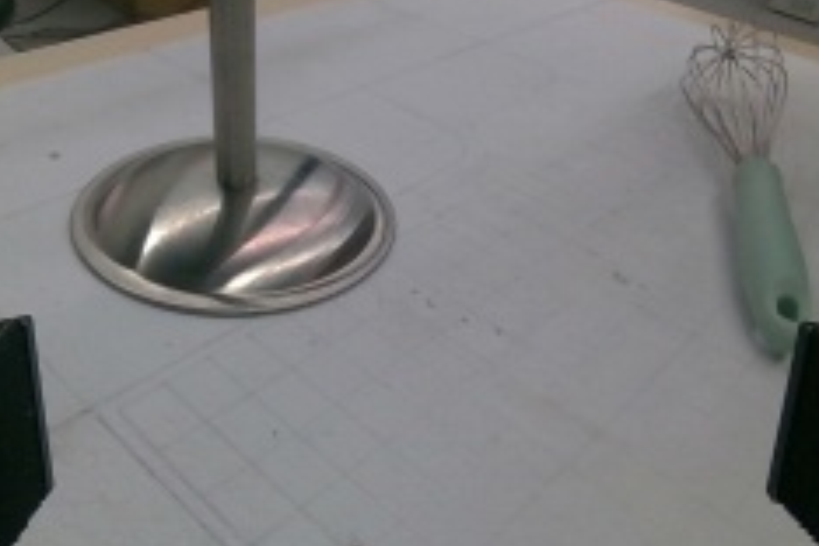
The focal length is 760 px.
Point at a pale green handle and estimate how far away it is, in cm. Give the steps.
Position in the image: (768, 246)
Edges: (740, 263), (801, 248)
Size in the image = √((801 - 740)² + (263 - 248)²) = 63 px
Actual size ≈ 2.7 cm
Distance from the camera = focal length × actual size / size in the image = 760 × 2.7 / 63 = 32.6 cm
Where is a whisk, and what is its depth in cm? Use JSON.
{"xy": [736, 64], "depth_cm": 55.3}
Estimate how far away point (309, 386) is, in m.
0.271
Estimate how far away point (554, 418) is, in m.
0.268
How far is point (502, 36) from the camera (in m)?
0.566
